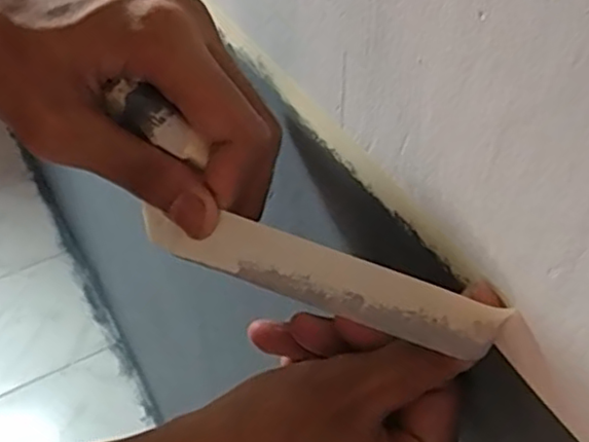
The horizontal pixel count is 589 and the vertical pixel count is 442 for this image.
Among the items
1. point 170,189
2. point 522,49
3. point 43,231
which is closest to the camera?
point 522,49

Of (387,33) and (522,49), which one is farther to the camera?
(387,33)

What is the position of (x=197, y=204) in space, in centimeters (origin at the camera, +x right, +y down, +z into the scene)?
(-3.4, -0.6, 23.5)

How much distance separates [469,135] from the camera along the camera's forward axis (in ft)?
0.643

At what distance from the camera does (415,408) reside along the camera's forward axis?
232 mm

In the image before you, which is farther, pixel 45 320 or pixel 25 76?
pixel 45 320

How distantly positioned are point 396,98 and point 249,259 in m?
0.077

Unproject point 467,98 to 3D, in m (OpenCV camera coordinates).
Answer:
(0.050, -0.036, 0.192)

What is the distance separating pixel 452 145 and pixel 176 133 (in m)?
0.097

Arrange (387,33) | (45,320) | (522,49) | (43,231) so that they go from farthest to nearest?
(43,231)
(45,320)
(387,33)
(522,49)

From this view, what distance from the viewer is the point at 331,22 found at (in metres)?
0.239

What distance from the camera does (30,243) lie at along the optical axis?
5.251ft

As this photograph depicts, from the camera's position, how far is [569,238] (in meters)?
0.177

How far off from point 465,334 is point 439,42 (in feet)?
0.303

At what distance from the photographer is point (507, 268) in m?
0.203

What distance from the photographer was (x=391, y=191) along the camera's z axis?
0.247m

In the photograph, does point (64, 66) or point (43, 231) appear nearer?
point (64, 66)

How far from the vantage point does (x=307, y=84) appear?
27.1cm

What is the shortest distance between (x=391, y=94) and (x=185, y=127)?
0.242 ft

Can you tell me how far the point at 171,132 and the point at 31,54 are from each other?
0.053 meters

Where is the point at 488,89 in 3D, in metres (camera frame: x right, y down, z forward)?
(0.054, -0.036, 0.183)

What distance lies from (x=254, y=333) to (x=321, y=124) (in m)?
0.090

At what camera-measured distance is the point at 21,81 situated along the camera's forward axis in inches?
8.84
